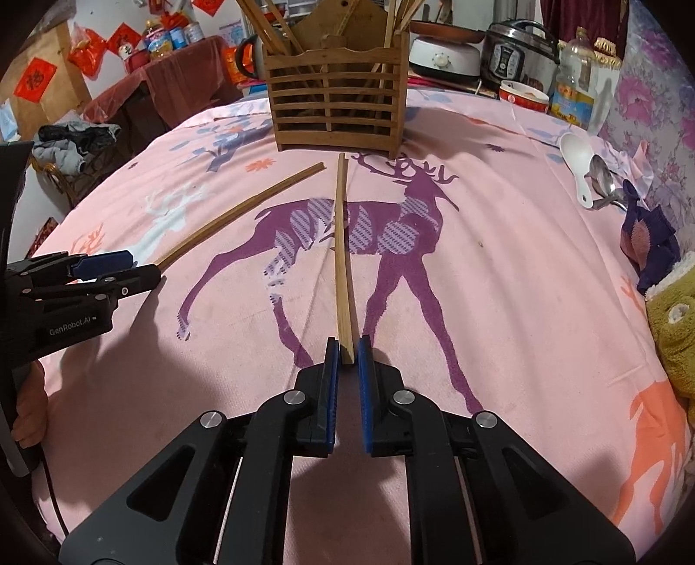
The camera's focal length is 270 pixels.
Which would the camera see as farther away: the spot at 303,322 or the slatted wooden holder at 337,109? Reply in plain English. The slatted wooden holder at 337,109.
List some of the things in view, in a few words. Wooden basket, chopsticks, spoons, cooker, bottle, grippers
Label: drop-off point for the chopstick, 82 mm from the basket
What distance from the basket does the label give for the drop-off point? 82 mm
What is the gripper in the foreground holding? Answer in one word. Chopstick
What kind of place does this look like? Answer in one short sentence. It looks like a room in a home, with kitchen items around a covered table.
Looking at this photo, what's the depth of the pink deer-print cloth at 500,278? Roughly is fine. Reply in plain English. The pink deer-print cloth at 500,278 sits about 143 mm away.
